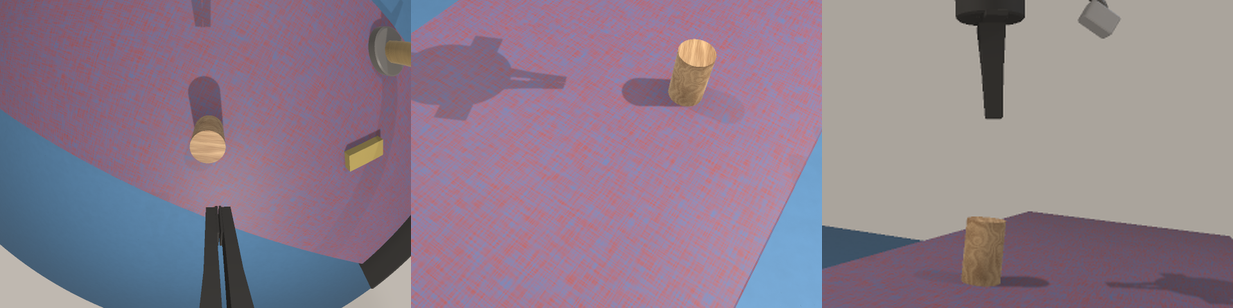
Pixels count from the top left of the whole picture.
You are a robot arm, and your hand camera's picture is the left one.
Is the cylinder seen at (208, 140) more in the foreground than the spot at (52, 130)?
Yes
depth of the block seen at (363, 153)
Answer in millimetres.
About 297 millimetres from the camera.
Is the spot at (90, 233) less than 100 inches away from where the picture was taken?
Yes
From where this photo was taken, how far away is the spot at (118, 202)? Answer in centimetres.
It's 154.1 centimetres away.
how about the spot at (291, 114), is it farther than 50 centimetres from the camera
No
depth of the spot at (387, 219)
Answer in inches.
Depth: 15.8 inches.
